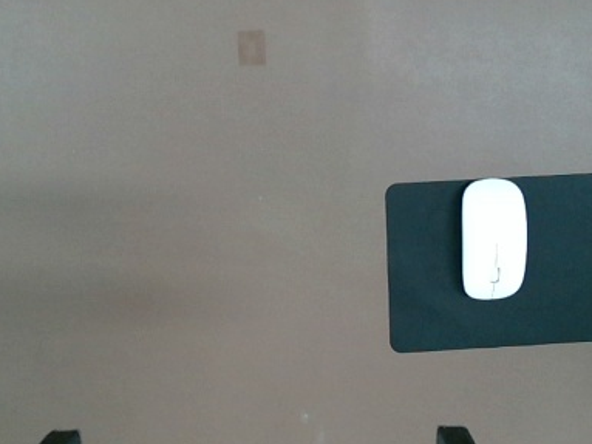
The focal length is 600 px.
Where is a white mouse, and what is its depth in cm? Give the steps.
Location: (492, 209)
Endpoints: (494, 178), (494, 299)
Size in pixels = 299 - 178 = 121 px
Actual size ≈ 11.2 cm
Depth = focal length × actual size / size in pixels = 600 × 11.2 / 121 = 55.5 cm
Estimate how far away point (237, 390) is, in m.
0.578
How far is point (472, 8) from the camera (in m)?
0.529
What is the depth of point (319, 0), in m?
0.525
